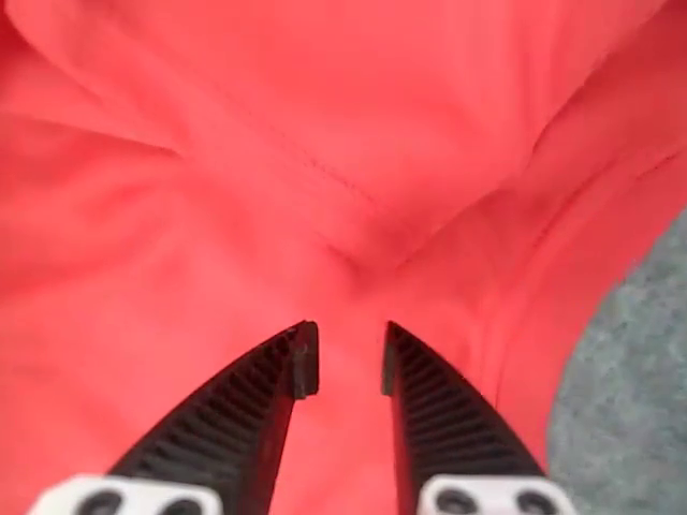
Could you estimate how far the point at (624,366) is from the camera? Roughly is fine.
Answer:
0.15 m
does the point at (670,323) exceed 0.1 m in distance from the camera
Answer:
yes
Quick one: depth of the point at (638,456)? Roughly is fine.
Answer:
0.17 m
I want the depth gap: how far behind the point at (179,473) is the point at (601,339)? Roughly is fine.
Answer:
0.07 m
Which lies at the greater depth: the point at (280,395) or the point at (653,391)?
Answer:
the point at (653,391)
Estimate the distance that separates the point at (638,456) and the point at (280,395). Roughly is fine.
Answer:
0.14 m
